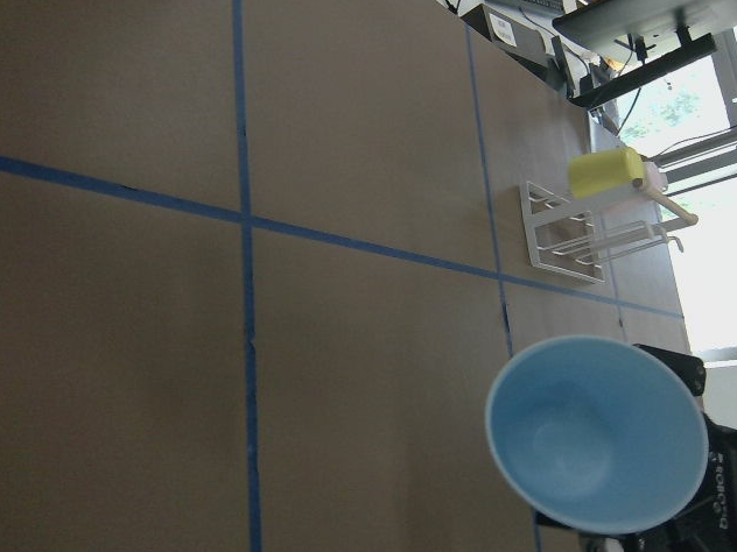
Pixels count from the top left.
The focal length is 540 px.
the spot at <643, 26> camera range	1088 millimeters
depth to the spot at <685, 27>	1127 millimeters
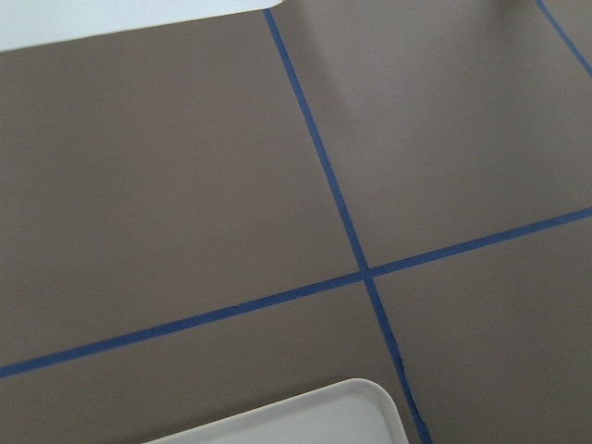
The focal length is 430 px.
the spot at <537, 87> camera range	559 millimeters
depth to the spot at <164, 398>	378 millimeters
